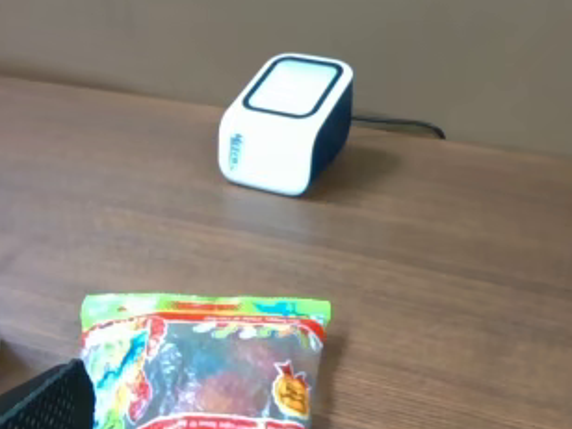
How long would a straight line from the surface at (129, 299) to the surface at (292, 272) be? Report lengths in centimeters. No need to be exact. Reply in plain English. -> 11 centimeters
What distance separates the surface at (493, 197) from the camera? Report lengths in centimeters. No need to be exact. Reply in plain English. -> About 50 centimeters.
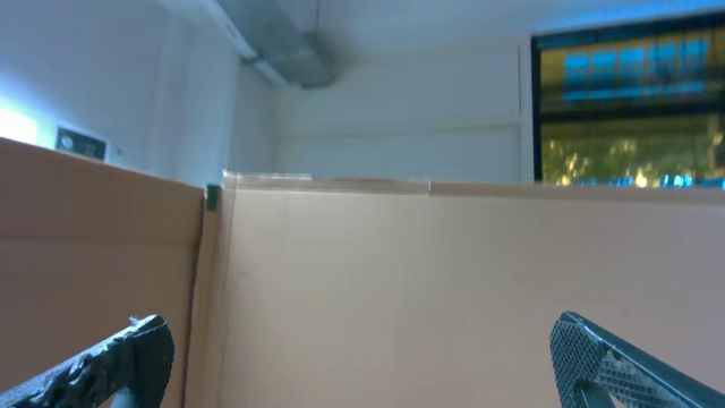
How long would a straight line from the surface at (159, 328) to the surface at (253, 70) be? Report lengths in centimeters. No need to be exact. Reply in plain English. -> 259 centimeters
What distance separates the surface at (181, 305) from the camera? Report lengths in centimeters. No need to be exact. Reply in plain English. -> About 79 centimeters.
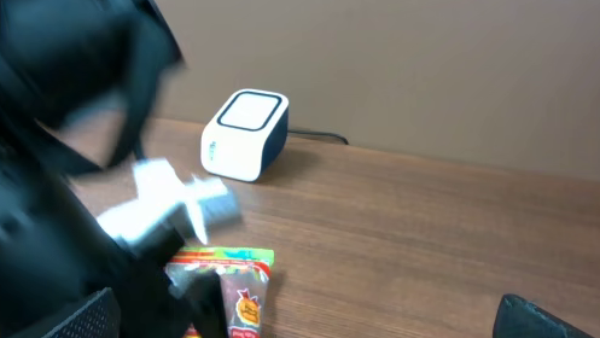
How long would a straight line from the surface at (354, 304) to the surface at (320, 178) be? Report lengths in centimeters. No need to be exact. Reply in plain English. -> 22 centimeters
What distance separates the surface at (300, 77) from the camera? Report lengths in centimeters. No need to be exact. Reply in plain English. -> About 61 centimeters.
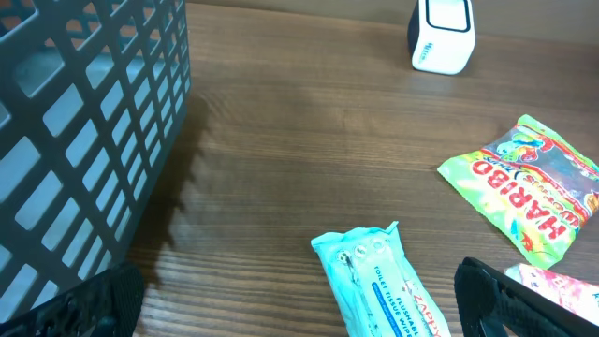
How long would a straight line from the surface at (80, 221) to the surface at (153, 259) be? Report lengths in centimeters. No need to be exact. Reply in plain English. -> 11 centimeters
What distance separates the surface at (153, 259) from the camera? Report lengths in centimeters. No need to be exact. Reply in plain English. -> About 27 centimeters.
